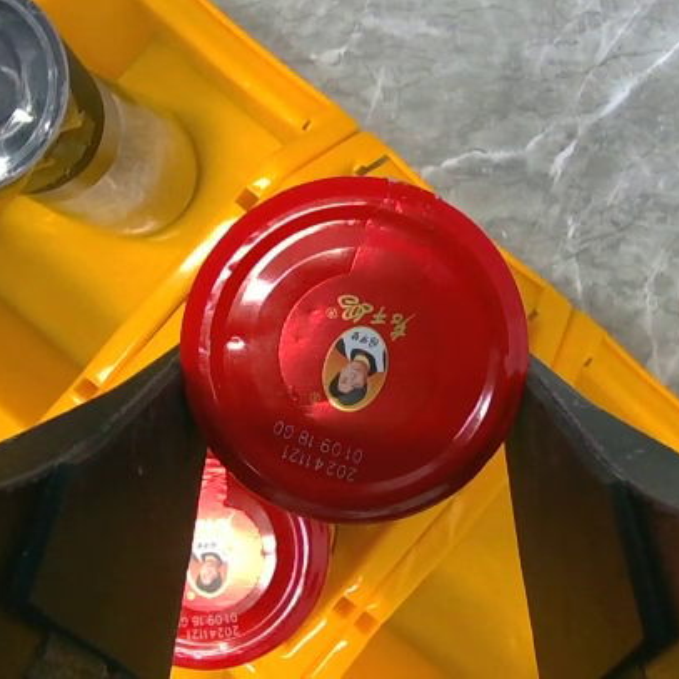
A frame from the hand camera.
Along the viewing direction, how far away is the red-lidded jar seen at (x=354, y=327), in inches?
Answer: Around 4.7 in.
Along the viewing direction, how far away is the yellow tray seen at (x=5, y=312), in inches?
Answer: Around 11.8 in.
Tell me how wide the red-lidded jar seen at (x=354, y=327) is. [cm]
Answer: Around 6.4 cm.
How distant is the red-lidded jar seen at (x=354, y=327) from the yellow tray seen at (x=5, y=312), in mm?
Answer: Around 248 mm.
